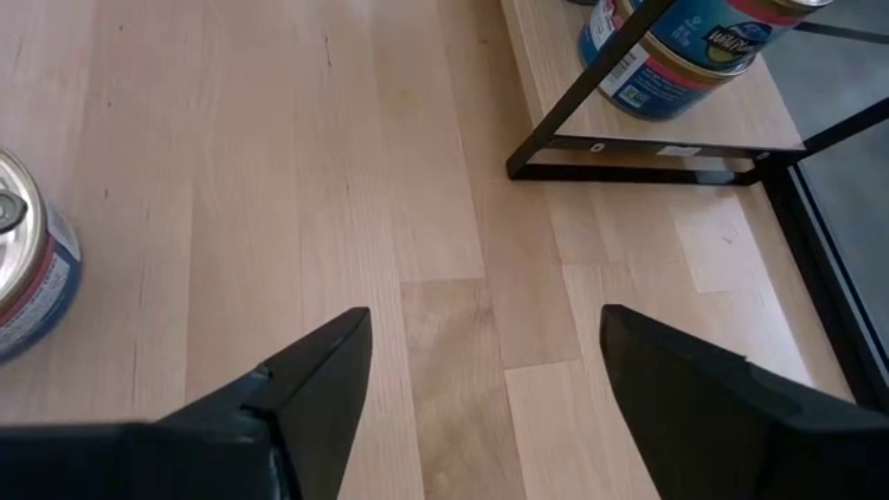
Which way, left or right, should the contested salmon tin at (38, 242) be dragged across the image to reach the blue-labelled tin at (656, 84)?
Right.
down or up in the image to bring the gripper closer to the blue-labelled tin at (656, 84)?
Up.
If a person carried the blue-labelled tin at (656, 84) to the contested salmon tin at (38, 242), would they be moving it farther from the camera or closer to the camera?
Closer.
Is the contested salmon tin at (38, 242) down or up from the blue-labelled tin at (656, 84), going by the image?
Down.
